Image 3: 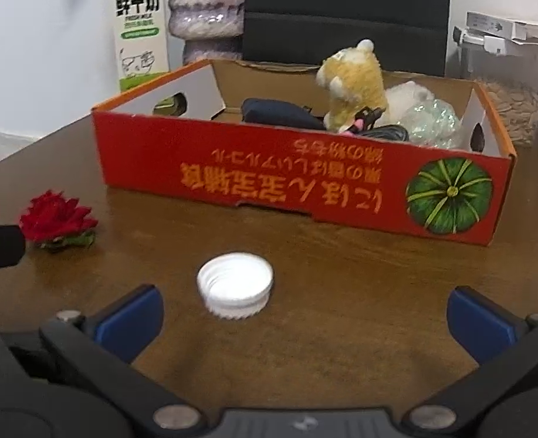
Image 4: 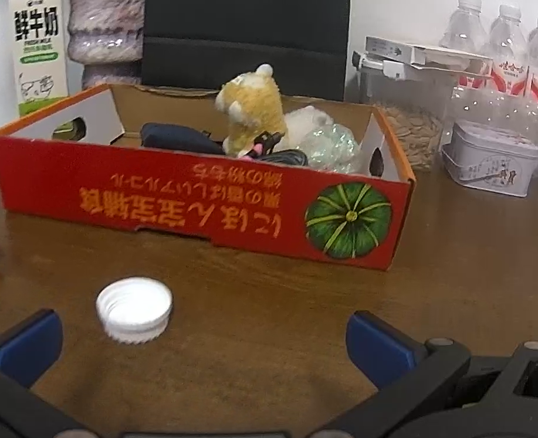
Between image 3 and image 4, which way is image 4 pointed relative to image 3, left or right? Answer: right
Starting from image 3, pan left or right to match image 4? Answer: right
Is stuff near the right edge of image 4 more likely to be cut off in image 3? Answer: yes
